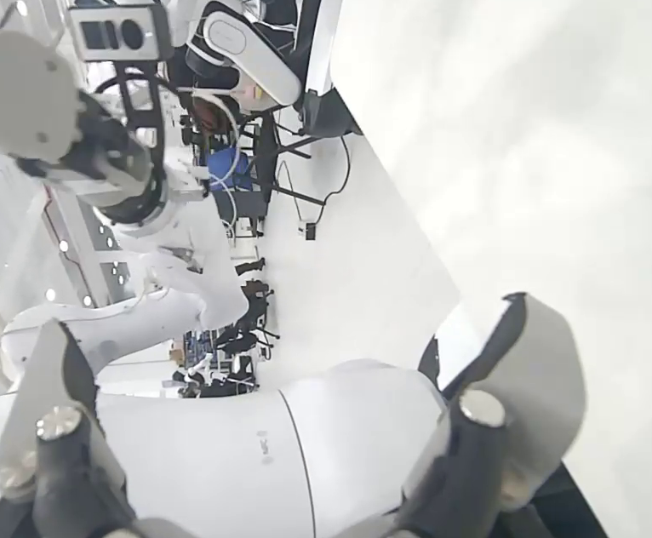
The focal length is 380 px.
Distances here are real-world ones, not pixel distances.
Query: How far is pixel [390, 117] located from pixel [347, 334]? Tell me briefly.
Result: About 165.8 centimeters, straight-line.
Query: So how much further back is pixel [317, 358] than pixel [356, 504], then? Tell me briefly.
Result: 209.2 centimeters, approximately.
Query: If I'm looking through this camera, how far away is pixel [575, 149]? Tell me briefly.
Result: 22.2 centimeters.
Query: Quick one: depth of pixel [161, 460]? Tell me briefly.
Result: Maybe 37.7 centimeters.
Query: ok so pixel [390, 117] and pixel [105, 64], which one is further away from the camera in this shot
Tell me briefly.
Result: Pixel [390, 117] is deeper.
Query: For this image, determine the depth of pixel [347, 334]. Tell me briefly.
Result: 200.4 centimeters.
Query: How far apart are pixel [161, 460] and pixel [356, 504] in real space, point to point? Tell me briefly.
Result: My estimate is 20.8 centimeters.
